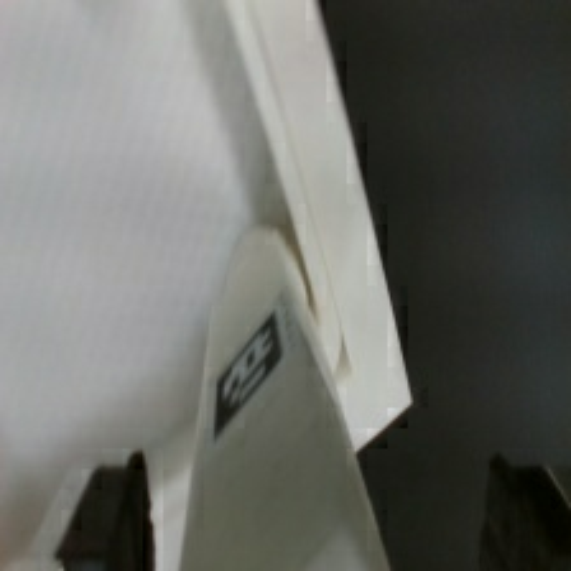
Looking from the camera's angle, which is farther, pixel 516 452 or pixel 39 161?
pixel 516 452

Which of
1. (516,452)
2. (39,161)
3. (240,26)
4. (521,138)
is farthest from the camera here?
(516,452)

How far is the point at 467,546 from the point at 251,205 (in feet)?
0.510

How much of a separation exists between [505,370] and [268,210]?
0.129 meters

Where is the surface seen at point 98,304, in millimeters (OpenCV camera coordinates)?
(-81, 6, 171)

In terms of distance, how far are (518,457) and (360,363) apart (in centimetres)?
11.0

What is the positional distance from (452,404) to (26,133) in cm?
20.2

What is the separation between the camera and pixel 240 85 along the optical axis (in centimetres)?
16.5

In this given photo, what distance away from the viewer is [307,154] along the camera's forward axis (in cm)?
14.7

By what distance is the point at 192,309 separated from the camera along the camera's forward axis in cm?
17.6

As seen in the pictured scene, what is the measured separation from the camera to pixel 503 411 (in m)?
0.207

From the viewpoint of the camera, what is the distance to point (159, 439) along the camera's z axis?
0.182m

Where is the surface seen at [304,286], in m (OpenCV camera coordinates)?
(0.006, 0.001, 0.154)

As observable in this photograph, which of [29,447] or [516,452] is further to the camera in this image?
[516,452]

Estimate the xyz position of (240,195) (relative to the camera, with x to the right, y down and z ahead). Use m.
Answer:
(-0.021, -0.021, 0.172)

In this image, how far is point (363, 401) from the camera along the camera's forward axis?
0.164 m

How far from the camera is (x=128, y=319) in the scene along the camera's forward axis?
17.3 centimetres

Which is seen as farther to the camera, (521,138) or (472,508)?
(472,508)

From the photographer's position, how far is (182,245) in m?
0.172

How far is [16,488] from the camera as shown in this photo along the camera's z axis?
0.581 ft

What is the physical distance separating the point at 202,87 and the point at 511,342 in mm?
163

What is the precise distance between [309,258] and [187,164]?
0.186ft

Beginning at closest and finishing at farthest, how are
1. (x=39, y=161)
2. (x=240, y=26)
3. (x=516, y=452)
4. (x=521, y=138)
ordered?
(x=240, y=26), (x=39, y=161), (x=521, y=138), (x=516, y=452)
